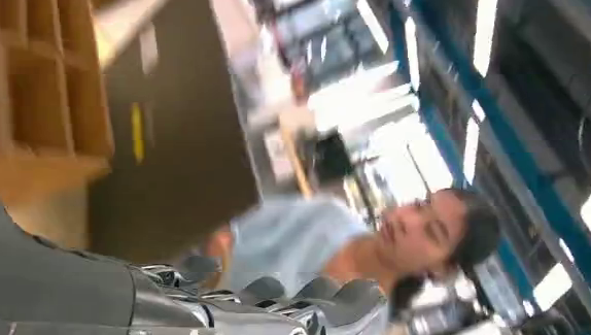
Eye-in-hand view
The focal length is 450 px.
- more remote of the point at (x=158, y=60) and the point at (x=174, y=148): the point at (x=158, y=60)
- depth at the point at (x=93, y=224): 48.1 centimeters
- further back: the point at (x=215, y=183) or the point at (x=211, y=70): the point at (x=211, y=70)
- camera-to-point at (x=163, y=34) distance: 52.5 centimeters
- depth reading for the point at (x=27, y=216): 42.9 centimeters
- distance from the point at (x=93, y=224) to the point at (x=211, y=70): 21.6 centimeters
